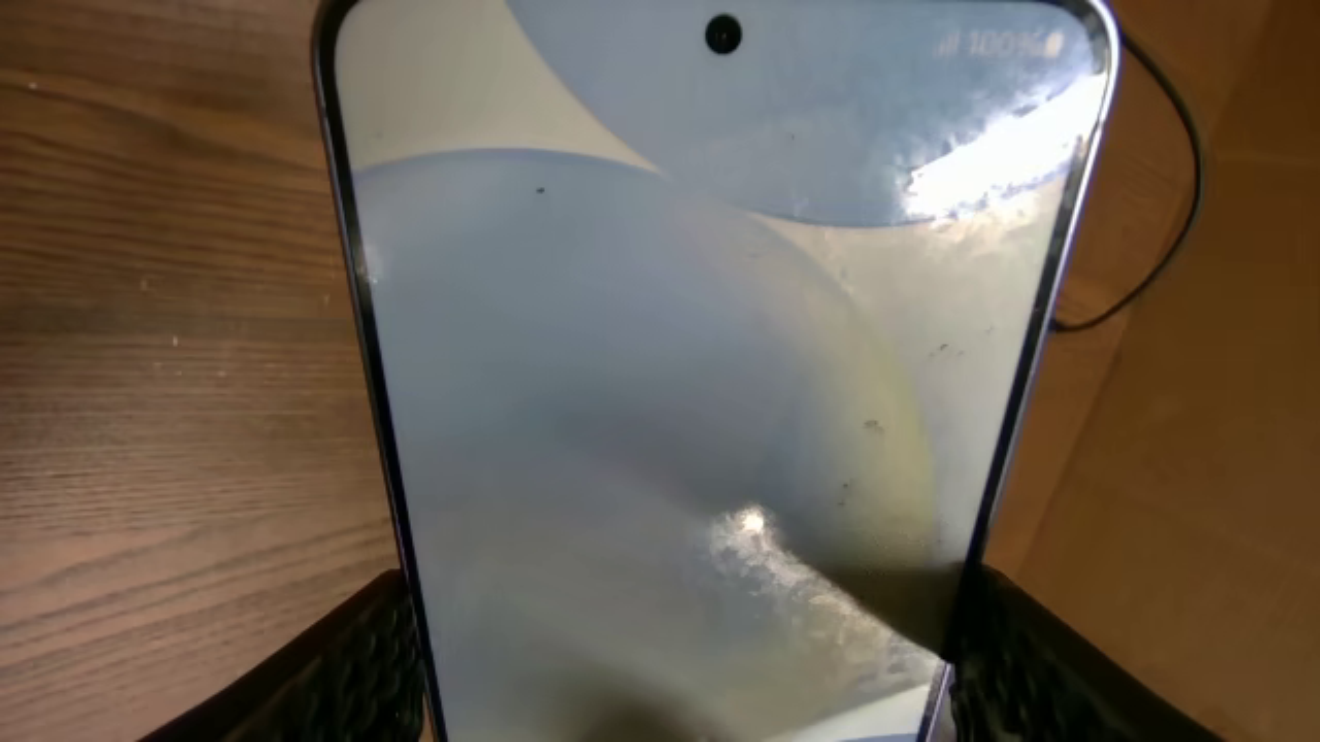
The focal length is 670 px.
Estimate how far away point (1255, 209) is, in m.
0.706
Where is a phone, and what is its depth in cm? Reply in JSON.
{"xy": [708, 209], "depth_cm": 7.2}
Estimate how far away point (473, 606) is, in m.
0.092
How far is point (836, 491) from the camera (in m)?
0.086
